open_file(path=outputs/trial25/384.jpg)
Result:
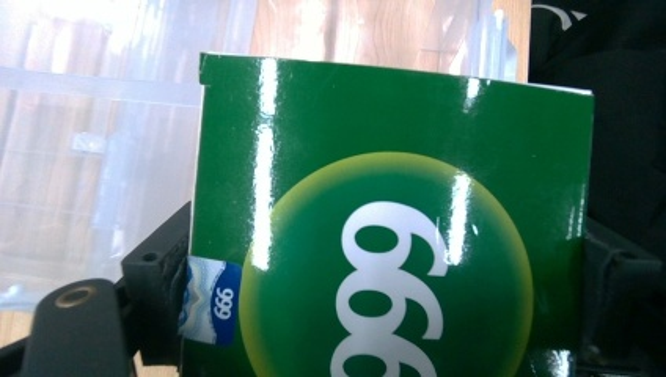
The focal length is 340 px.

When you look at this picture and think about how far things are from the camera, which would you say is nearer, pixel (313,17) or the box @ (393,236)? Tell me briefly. Going with the box @ (393,236).
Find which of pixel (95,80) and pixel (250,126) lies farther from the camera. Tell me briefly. It would be pixel (95,80).
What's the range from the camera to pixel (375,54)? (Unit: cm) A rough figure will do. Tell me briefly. Depth: 28 cm.
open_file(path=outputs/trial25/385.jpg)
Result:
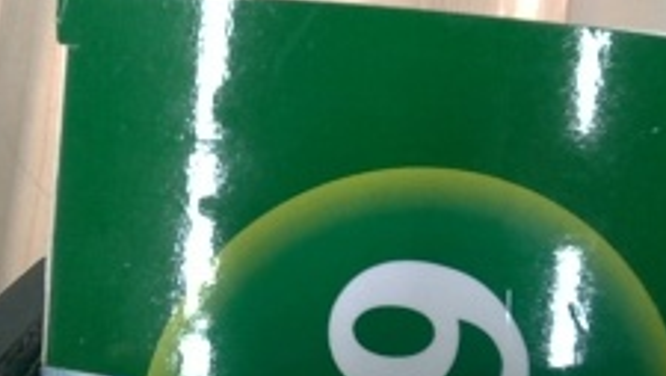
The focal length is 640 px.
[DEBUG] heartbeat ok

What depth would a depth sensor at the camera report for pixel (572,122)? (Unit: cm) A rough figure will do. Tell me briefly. Roughly 7 cm.
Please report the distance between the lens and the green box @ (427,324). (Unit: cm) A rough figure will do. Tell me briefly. That's 7 cm.
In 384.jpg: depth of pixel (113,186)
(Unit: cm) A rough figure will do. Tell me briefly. The depth is 29 cm.
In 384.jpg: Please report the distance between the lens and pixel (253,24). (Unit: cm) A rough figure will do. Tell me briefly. 29 cm from the camera.
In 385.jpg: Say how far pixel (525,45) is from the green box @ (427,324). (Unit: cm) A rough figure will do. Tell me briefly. approx 3 cm
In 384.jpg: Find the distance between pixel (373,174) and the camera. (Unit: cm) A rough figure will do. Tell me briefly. It's about 7 cm away.
